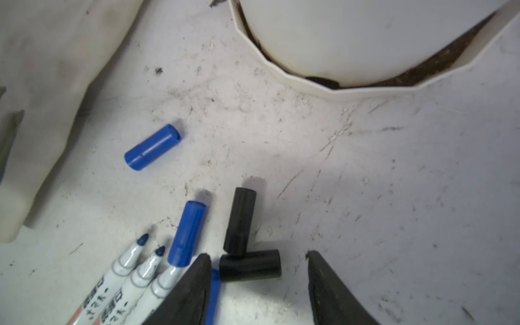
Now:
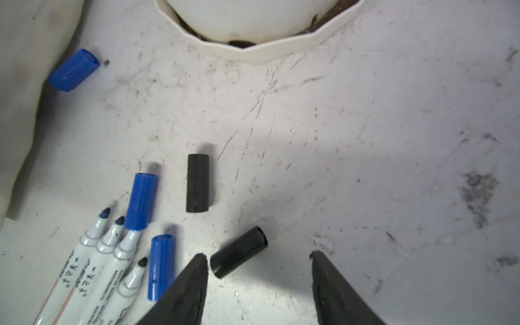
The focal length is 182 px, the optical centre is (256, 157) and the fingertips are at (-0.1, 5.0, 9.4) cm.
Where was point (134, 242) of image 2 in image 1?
[174, 278]
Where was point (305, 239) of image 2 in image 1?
[370, 300]
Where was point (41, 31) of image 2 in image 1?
[94, 27]
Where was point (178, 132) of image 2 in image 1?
[235, 161]
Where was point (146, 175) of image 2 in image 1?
[196, 205]
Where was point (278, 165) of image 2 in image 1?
[346, 215]
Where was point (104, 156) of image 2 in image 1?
[145, 173]
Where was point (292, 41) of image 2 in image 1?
[389, 90]
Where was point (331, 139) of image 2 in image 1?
[408, 196]
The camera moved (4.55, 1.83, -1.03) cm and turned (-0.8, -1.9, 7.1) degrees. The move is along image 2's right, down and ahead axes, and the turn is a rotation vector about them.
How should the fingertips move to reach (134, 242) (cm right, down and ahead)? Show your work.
In image 1: (174, 278)
Lens distortion: small
Corrected for the turn = (174, 278) rotated by (0.8, 1.9, -7.1) degrees = (197, 281)
Parallax in x = 197 - 134 = 63 px
Pixels from centre = 197 - 256 = -59 px
Depth = (focal length * move right - pixels from centre * move ahead) / parallax = (182 * 4.55 - (-59) * (-1.03)) / 63 = (828.1 - 60.77) / 63 = 767.33 / 63 = 12.2 cm
Right of the camera ≈ -8.2 cm
Down from the camera ≈ 5.3 cm
Offset = (right, down, depth) - fingertips = (-8.2, 5.3, 12.2) - (-0.1, 5.0, 9.4) = (-8.1, 0.3, 2.8) cm
Between the fingers? no
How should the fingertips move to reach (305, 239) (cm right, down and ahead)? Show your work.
In image 1: (370, 300)
Lens distortion: small
Corrected for the turn = (370, 300) rotated by (0.8, 1.9, -7.1) degrees = (394, 284)
Parallax in x = 394 - 305 = 89 px
Pixels from centre = 394 - 256 = 138 px
Depth = (focal length * move right - pixels from centre * move ahead) / parallax = (182 * 4.55 - 138 * (-1.03)) / 89 = (828.1 - (-142.14)) / 89 = 970.24 / 89 = 10.9 cm
Right of the camera ≈ 2.9 cm
Down from the camera ≈ 4.6 cm
Offset = (right, down, depth) - fingertips = (2.9, 4.6, 10.9) - (-0.1, 5.0, 9.4) = (3.0, -0.4, 1.5) cm
Between the fingers? maybe
